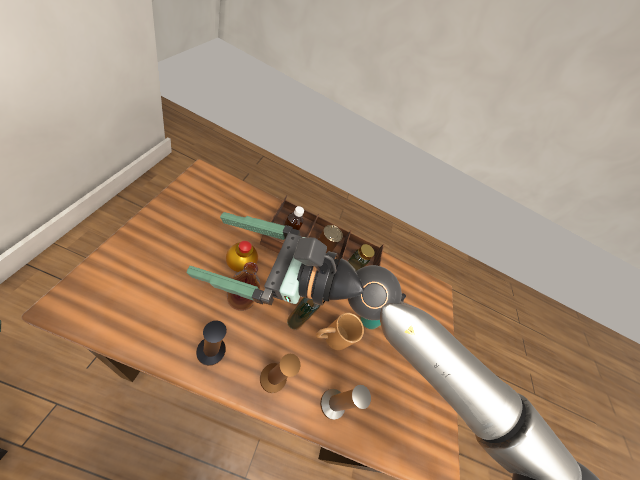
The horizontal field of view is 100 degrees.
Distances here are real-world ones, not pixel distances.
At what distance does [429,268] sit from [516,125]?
77.34 inches

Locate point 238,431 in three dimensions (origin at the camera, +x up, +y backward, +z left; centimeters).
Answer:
(-80.7, -114.0, 34.3)

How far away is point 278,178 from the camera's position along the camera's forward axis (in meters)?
2.094

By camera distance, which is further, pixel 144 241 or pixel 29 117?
pixel 29 117

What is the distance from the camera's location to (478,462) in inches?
55.93

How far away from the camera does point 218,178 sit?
2.883ft

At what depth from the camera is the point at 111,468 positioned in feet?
3.136

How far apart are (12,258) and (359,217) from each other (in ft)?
6.332

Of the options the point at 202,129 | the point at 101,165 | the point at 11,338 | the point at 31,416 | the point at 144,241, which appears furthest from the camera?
the point at 202,129

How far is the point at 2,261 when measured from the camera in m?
1.097

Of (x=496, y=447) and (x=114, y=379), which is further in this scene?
(x=114, y=379)

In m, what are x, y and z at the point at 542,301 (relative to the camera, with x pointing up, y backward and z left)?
(-0.549, -2.413, -1.985)

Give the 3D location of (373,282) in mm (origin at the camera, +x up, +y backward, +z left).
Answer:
(-49, -312, -62)

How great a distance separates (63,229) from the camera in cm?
130.8

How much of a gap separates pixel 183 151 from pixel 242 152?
1.368 feet

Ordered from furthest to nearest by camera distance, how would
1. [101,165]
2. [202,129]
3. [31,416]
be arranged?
[202,129] > [101,165] > [31,416]

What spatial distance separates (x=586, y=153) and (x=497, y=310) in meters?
2.107

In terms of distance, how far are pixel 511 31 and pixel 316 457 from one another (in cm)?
340.9

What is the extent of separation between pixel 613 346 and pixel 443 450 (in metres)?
2.947

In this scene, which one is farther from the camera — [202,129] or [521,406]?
[202,129]

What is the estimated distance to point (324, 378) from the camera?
647 mm

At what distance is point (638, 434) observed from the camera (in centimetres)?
193.0

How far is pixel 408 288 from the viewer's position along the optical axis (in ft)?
2.965
